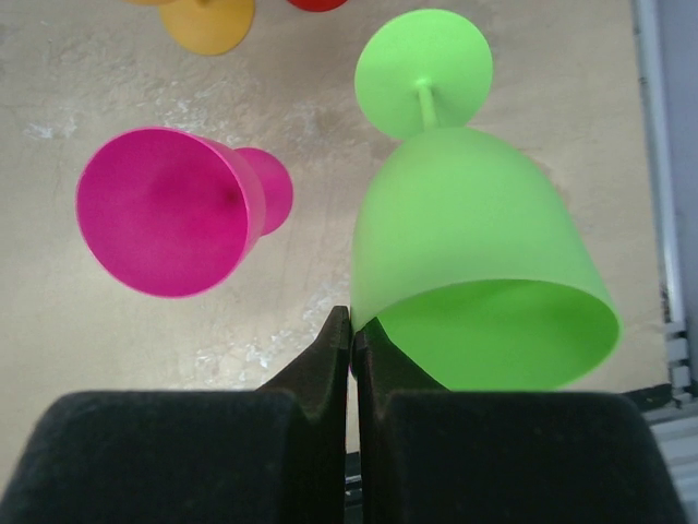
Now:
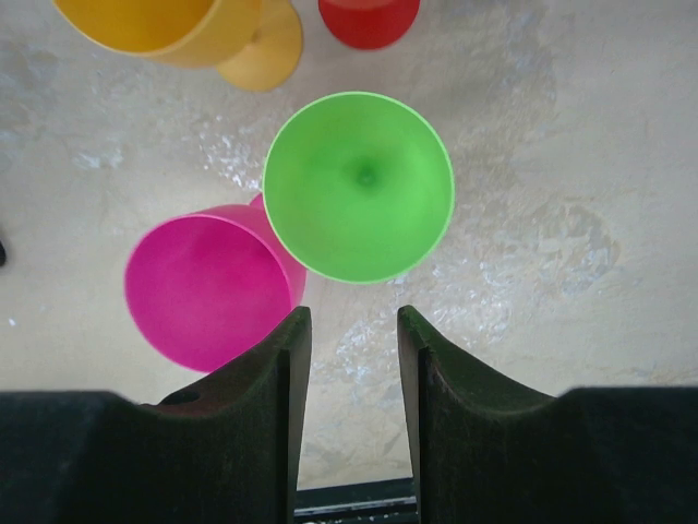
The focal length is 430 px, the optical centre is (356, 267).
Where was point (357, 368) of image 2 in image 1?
hidden
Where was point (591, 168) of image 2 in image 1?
[537, 119]
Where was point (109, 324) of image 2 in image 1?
[67, 303]
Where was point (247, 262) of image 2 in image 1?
[205, 214]
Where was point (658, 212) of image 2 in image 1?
[602, 159]
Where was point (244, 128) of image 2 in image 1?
[200, 92]
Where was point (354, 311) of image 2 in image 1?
[319, 273]
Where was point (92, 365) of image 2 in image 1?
[49, 348]
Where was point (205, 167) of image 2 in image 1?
hidden
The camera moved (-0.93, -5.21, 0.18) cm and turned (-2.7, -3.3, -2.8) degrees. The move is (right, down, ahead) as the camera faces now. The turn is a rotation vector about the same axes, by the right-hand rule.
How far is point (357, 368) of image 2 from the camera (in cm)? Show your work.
In image 1: hidden, so can't triangulate
Depth by eye ~ 39.4 cm
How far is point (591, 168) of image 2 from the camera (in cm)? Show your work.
In image 1: (537, 119)
Lens distortion: small
Without the rotation = (537, 119) rotated by (2.7, 3.3, 2.8) degrees = (578, 102)
Shift in y = 102 - 168 = -66 px
Pixels from centre = 102 - 267 = -165 px
Depth = (focal length * move down - pixels from centre * move ahead) / shift = (430 * (-5.21) - (-165) * 0.18) / (-66) = (-2240.3 - (-29.7)) / (-66) = -2210.6 / (-66) = 33.5 cm
